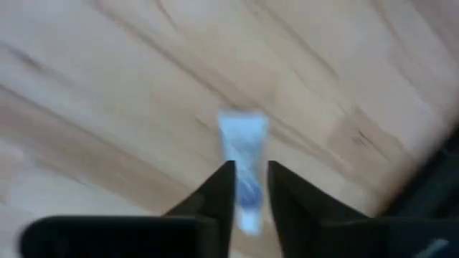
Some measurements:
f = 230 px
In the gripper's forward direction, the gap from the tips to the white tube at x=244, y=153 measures 79 millimetres.
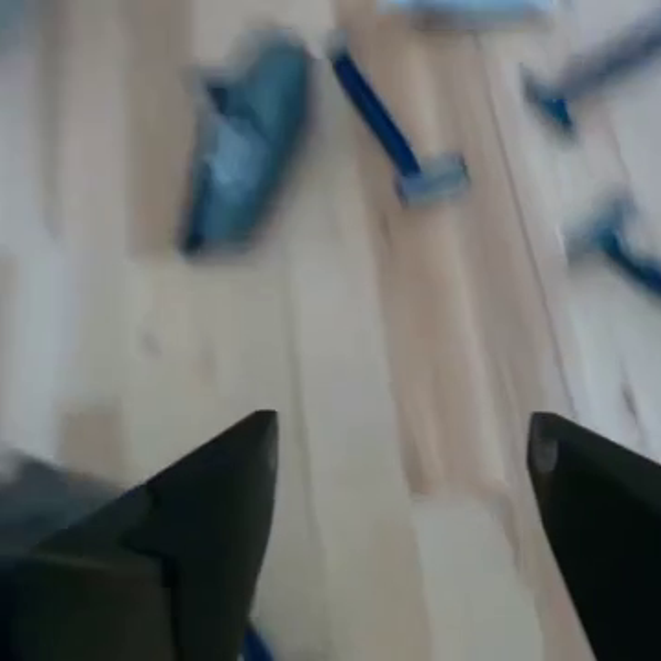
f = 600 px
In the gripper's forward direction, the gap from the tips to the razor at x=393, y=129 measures 240 millimetres.
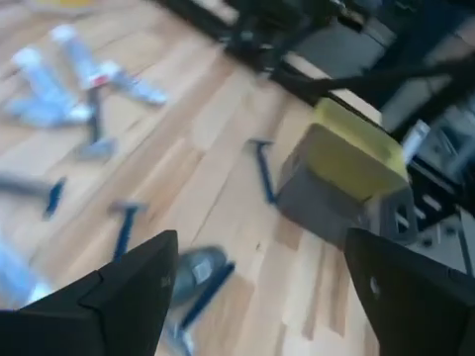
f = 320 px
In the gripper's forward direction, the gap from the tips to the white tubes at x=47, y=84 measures 315 millimetres.
